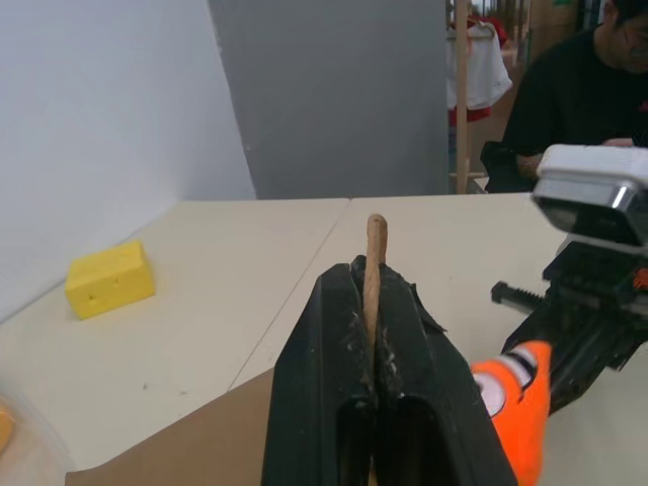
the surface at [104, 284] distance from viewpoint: 0.523m
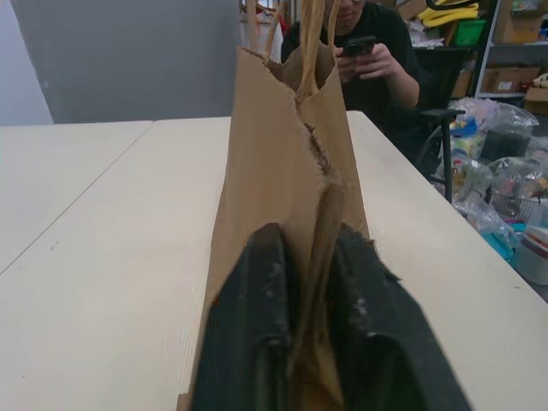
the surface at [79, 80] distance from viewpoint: 0.860m
